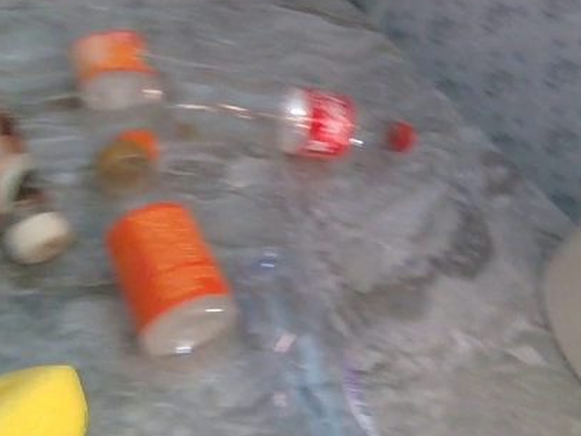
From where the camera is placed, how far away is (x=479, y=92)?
2.496 ft

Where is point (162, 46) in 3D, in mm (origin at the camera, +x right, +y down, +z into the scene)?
(-126, -171, 566)

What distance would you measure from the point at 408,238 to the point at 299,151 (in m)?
0.129

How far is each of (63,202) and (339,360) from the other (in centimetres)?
22.4

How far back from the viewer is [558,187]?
71.5 centimetres

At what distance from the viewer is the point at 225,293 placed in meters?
0.344

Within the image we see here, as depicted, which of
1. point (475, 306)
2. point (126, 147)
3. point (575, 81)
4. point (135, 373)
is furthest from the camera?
point (575, 81)

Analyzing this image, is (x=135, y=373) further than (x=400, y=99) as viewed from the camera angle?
No

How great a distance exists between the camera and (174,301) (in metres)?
0.325

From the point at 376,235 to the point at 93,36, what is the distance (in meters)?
0.288

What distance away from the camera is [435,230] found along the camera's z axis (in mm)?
540

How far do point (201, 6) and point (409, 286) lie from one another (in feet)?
1.298

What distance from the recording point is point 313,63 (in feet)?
2.135

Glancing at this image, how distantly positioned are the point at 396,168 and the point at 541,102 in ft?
0.871

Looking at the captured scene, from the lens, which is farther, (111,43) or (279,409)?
(111,43)

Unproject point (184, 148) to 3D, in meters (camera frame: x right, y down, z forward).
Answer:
(-0.089, -0.060, 0.489)

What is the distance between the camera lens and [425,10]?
0.788 m

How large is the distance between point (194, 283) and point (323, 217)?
0.618 feet

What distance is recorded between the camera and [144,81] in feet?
1.485

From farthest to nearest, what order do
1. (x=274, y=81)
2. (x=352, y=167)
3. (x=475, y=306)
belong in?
(x=274, y=81) → (x=352, y=167) → (x=475, y=306)

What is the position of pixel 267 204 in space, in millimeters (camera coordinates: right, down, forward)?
(-19, -12, 482)

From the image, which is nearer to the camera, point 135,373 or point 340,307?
point 135,373

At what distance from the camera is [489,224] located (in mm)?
578
